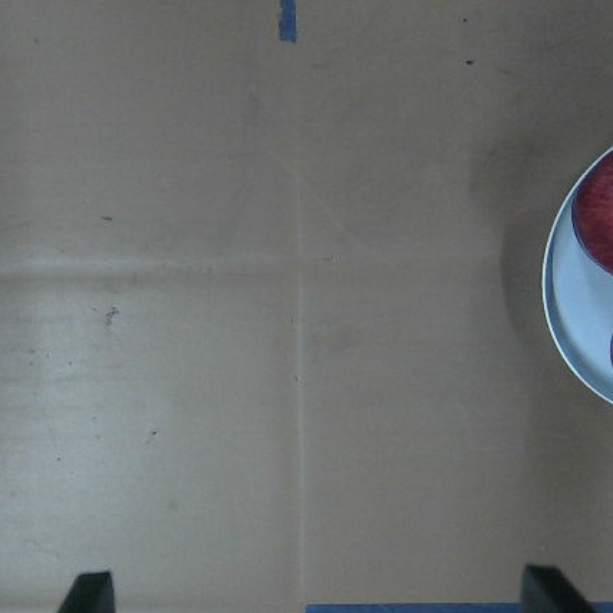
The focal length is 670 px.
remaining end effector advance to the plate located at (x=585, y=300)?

10.0in.

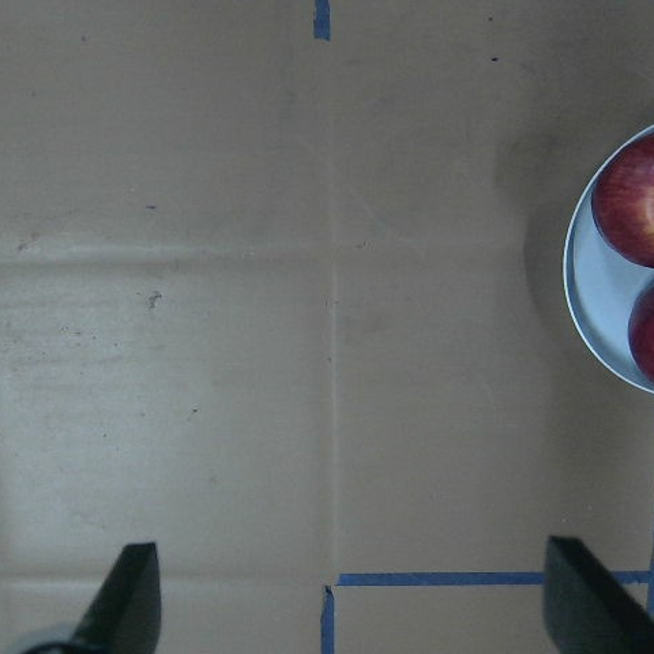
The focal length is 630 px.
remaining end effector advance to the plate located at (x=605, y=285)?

10.0in.

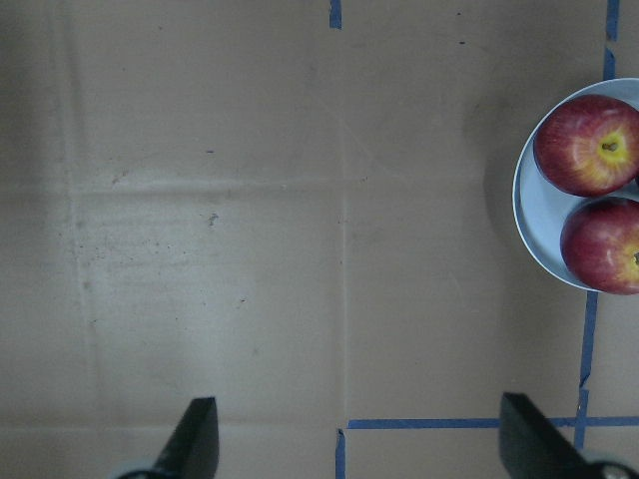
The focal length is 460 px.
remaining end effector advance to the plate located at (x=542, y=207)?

10.0in.

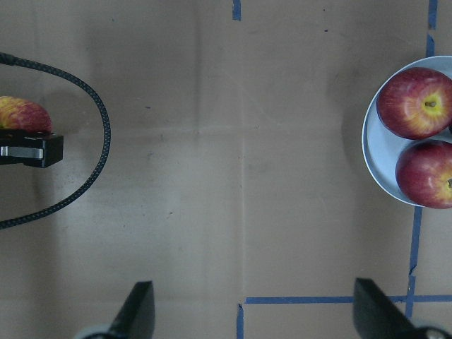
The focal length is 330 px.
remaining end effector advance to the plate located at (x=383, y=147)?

10.0in.

